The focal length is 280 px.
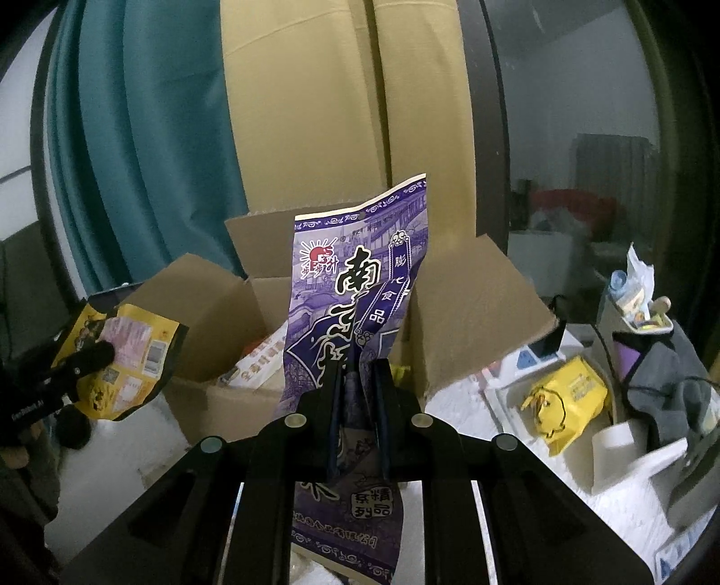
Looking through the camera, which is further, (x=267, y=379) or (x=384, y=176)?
(x=384, y=176)

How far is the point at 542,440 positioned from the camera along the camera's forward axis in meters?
0.237

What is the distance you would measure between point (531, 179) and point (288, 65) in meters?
0.489

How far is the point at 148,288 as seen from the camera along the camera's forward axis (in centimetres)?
30.5

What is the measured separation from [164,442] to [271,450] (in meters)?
0.373

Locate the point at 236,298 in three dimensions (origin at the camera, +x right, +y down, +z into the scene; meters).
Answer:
(-0.184, 0.007, 0.399)

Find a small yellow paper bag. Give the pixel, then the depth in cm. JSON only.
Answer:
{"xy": [567, 400], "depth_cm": 20.9}

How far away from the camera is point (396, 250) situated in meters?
0.111

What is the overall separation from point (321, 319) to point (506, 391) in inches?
11.65

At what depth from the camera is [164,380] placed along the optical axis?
0.512ft

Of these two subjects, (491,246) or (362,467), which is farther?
(491,246)

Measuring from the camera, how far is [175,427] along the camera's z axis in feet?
1.004

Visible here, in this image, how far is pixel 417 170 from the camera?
11.66 inches

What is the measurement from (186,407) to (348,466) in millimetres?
227

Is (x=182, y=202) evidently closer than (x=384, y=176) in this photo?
No

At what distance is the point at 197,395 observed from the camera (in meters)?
0.219

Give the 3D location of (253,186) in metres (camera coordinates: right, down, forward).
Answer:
(-0.143, -0.150, 0.346)

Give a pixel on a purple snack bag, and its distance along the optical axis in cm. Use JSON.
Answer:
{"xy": [355, 292], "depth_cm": 11.4}

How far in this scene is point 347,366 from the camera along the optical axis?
112mm
